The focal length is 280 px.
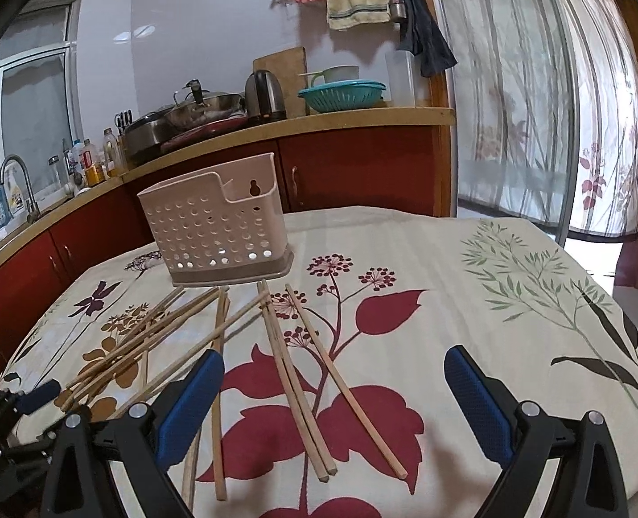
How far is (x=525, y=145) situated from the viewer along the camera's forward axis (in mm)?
939

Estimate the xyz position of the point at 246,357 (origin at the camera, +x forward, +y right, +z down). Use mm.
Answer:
(228, -66, 87)

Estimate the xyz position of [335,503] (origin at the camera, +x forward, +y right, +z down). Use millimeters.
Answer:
(110, 7, 140)

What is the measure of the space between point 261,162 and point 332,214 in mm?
244

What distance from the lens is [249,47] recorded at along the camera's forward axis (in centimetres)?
97.6

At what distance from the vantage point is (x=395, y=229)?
41.1 centimetres

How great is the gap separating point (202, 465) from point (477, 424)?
0.576 ft

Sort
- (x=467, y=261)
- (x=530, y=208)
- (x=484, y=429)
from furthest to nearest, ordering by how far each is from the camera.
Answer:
(x=530, y=208) > (x=467, y=261) > (x=484, y=429)

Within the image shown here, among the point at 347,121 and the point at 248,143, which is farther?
the point at 248,143

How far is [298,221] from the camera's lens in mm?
531

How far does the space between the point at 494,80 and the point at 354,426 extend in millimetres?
1408

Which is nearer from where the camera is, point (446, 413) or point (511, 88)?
point (446, 413)

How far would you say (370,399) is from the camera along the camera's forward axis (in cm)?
17.4

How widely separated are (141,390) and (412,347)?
0.252 meters

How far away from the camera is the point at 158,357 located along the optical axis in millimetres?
239

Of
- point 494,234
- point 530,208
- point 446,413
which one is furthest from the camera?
point 530,208

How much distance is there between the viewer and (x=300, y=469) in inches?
5.27

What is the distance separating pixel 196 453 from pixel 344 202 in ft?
1.959

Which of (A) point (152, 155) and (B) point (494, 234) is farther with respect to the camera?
(A) point (152, 155)

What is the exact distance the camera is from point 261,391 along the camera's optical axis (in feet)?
0.635

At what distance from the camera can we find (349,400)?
0.171 meters

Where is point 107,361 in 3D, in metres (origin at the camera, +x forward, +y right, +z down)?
(0.235, -0.254, 0.115)

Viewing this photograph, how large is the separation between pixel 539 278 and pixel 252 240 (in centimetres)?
35.0
